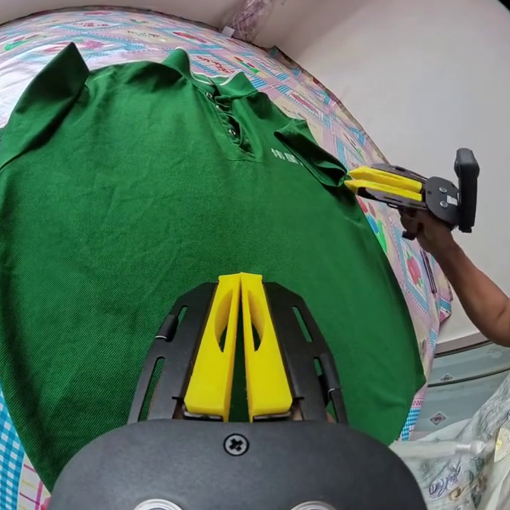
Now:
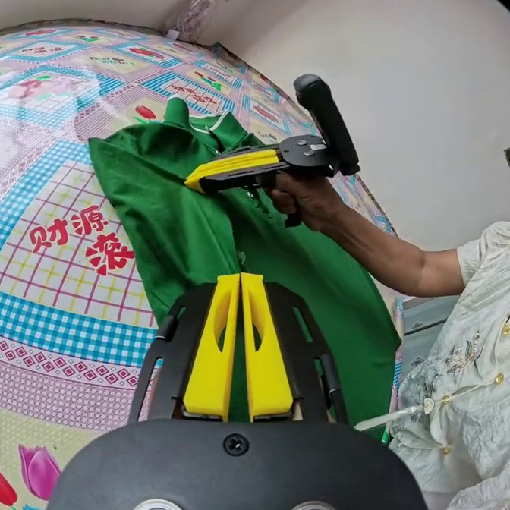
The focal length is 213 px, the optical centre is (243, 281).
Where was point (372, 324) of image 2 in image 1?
[388, 341]
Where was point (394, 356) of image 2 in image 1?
[412, 399]
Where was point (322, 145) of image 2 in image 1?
moved
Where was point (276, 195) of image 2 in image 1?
moved
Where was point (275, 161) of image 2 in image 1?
moved
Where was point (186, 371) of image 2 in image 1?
on the gripper
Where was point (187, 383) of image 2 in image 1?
on the gripper
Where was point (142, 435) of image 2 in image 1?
on the gripper
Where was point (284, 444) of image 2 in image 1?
on the gripper
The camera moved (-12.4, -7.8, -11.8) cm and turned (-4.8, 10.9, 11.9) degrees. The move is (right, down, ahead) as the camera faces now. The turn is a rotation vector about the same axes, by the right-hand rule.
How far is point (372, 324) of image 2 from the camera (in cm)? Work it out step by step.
Same point in image 1: (388, 341)
Lens distortion: too large to triangulate
Estimated depth ≈ 46.2 cm
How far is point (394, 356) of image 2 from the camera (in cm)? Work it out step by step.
Same point in image 1: (412, 399)
Lens distortion: too large to triangulate
Estimated depth ≈ 50.9 cm
